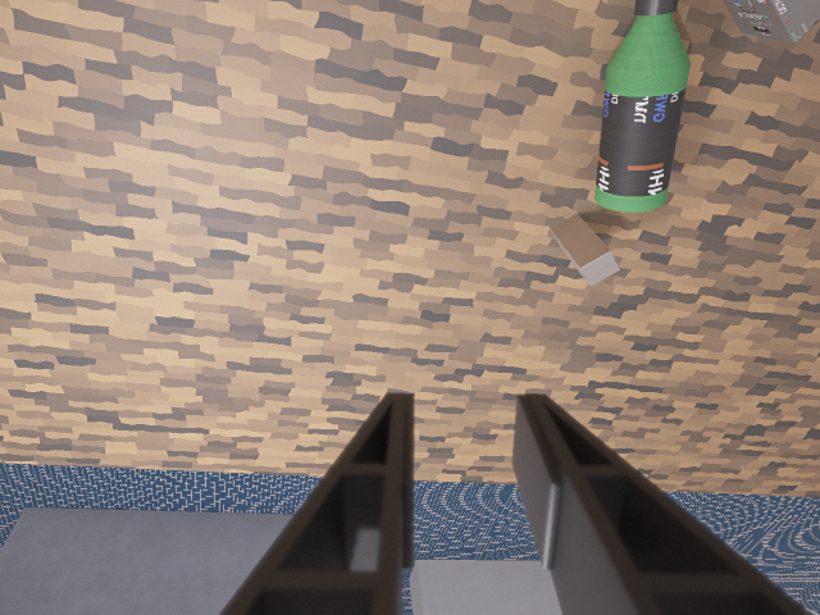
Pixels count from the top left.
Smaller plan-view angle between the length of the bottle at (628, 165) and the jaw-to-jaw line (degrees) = 83
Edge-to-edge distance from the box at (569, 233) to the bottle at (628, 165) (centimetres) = 2.4
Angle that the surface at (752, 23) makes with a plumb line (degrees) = 0
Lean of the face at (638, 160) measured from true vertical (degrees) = 67
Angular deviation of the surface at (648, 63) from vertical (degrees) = 51
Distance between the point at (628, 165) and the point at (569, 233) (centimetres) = 8.8
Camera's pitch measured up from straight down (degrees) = 35
